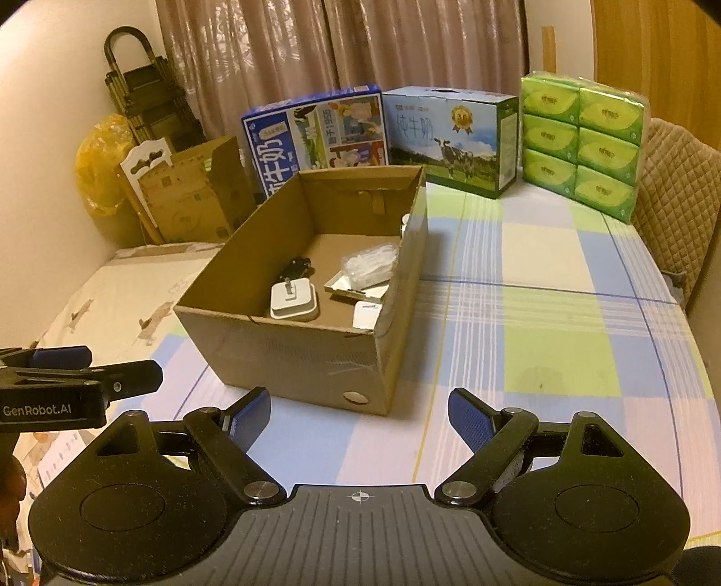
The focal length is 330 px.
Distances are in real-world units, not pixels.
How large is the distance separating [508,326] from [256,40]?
1.782 meters

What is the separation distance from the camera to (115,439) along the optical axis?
6.6 centimetres

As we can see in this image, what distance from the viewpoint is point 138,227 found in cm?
142.3

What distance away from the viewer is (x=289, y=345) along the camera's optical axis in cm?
28.1

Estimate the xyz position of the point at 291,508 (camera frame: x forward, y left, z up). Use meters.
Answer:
(0.052, 0.012, -0.035)

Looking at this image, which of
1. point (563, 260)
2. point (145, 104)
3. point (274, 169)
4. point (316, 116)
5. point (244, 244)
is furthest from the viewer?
point (145, 104)

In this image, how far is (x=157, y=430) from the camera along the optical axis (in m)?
0.080

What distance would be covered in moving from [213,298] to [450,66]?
146.5 centimetres

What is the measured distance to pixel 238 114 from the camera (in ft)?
5.154

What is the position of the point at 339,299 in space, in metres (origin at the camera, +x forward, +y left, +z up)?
(0.470, 0.028, 0.018)

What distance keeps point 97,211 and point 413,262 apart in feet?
5.192

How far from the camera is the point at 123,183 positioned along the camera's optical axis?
114.3cm

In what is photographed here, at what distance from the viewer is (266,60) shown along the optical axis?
4.372 feet

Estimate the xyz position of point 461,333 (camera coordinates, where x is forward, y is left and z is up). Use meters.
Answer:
(0.396, -0.123, -0.027)

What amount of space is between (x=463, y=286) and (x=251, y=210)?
1228 mm

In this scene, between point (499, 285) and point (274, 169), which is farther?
point (274, 169)

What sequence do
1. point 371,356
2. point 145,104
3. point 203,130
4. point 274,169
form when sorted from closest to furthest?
point 371,356
point 274,169
point 145,104
point 203,130

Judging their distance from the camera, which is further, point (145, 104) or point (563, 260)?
point (145, 104)

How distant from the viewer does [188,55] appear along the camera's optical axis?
1.345 m

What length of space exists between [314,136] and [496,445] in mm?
663

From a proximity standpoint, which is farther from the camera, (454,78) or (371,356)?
(454,78)

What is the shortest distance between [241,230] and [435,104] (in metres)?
0.450

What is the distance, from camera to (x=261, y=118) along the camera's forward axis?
0.564 meters
